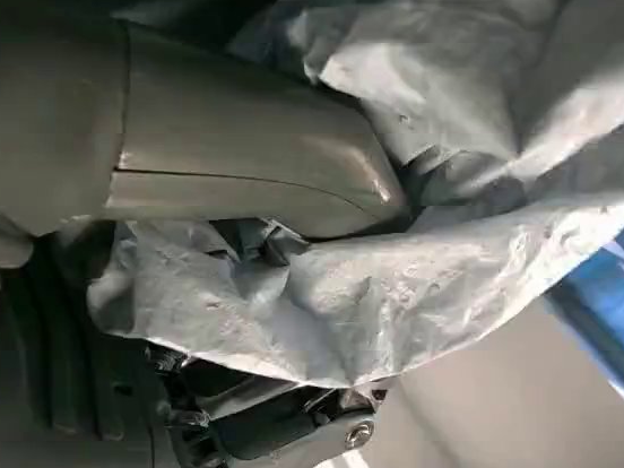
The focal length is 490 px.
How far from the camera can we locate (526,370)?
10.020ft

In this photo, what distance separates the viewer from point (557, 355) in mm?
2892

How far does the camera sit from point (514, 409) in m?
3.166

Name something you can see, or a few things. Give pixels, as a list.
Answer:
- crumpled parcel (444, 196)

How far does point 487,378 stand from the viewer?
10.742 feet

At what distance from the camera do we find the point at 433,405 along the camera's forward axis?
3.641 m

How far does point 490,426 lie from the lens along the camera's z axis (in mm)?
3332

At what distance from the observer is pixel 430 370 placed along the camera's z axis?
3.631m
